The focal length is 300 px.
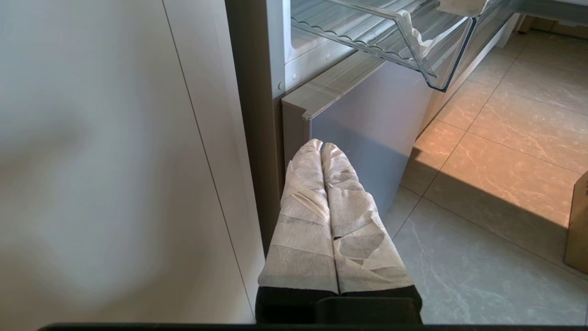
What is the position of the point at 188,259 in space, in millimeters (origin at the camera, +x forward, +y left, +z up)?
(424, 150, -133)

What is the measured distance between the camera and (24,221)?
231 millimetres

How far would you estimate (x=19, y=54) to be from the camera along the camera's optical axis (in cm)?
18.2

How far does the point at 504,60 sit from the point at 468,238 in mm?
1736

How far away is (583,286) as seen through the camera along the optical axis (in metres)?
1.028

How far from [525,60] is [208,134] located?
2718 millimetres

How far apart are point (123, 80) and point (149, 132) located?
5.4 cm

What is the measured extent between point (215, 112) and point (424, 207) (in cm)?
116.4

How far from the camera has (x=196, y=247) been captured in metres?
0.422

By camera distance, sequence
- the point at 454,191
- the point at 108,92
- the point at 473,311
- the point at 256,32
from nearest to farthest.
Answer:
the point at 108,92
the point at 256,32
the point at 473,311
the point at 454,191

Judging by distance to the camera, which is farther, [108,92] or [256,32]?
[256,32]

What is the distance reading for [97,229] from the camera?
0.939ft

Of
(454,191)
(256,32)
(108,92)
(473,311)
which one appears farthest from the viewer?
(454,191)

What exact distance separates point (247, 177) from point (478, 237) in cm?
111.1

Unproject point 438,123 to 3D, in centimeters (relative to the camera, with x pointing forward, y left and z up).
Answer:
(167.6, -82.6, 24.5)

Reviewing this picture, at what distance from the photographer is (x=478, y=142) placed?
156.2cm

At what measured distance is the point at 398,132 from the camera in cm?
76.8

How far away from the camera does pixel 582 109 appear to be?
1767 millimetres

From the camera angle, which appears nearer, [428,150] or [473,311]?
[473,311]

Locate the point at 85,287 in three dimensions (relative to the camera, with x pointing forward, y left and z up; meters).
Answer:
(0.305, 0.215, -0.125)

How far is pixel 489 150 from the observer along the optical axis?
4.975 feet

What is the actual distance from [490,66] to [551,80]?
384 millimetres

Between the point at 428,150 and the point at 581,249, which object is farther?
the point at 428,150
